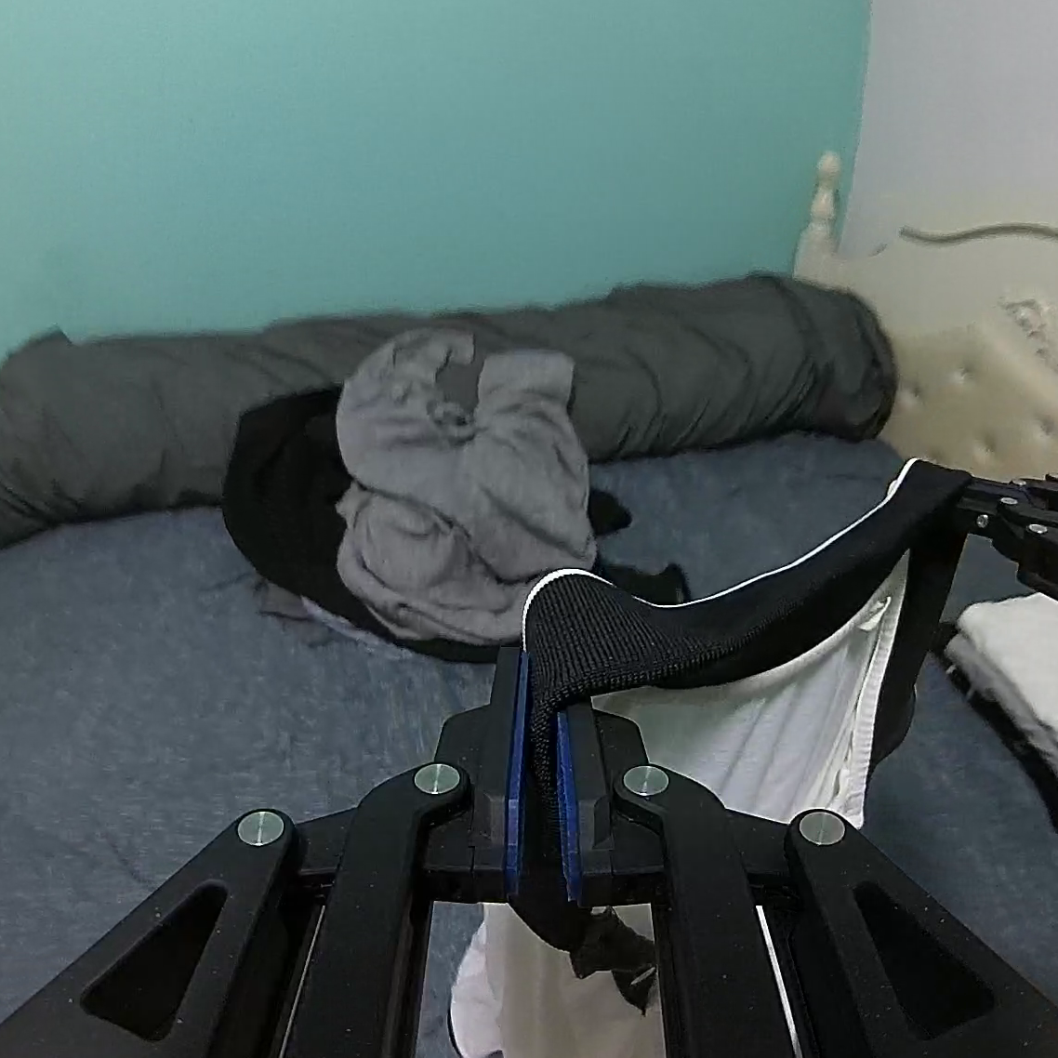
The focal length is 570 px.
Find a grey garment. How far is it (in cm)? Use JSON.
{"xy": [459, 506], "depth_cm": 63.9}
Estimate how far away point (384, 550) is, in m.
0.632
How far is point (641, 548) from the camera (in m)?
0.793
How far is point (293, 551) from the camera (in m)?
0.672
